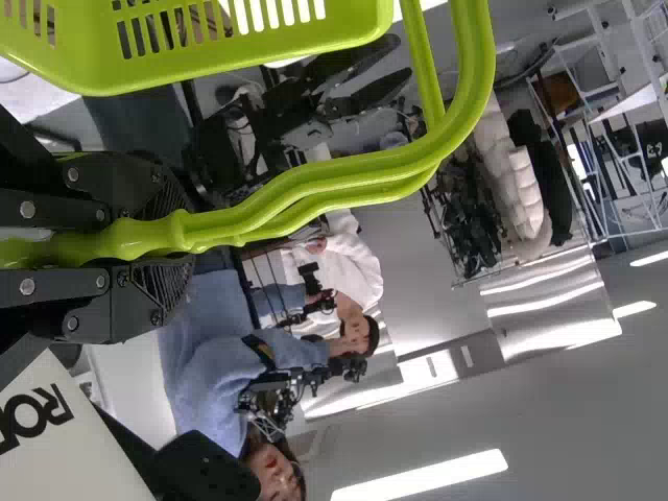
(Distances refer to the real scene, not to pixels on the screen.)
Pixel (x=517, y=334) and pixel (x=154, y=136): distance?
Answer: 3497 millimeters.
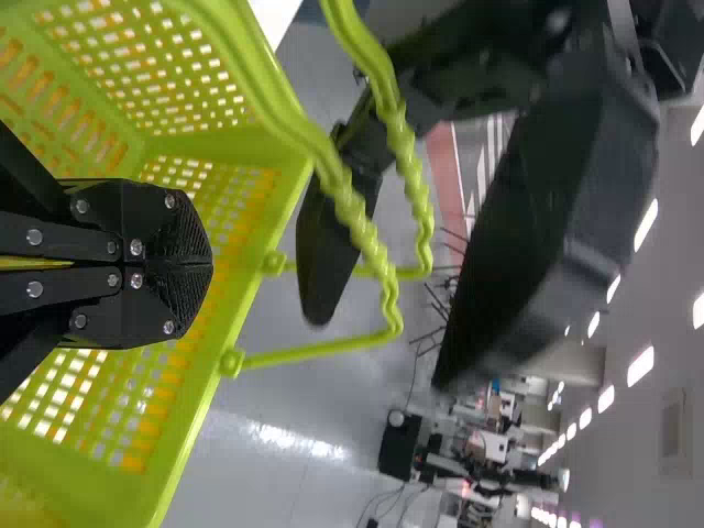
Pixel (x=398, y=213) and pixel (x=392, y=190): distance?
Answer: 279 millimeters.
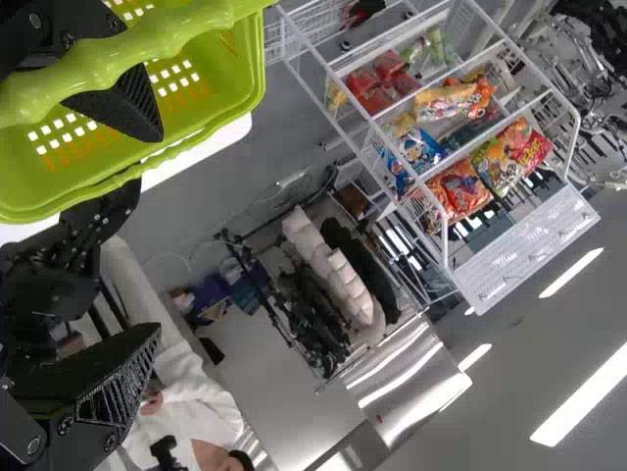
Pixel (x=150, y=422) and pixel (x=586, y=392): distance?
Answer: 3006 millimeters.
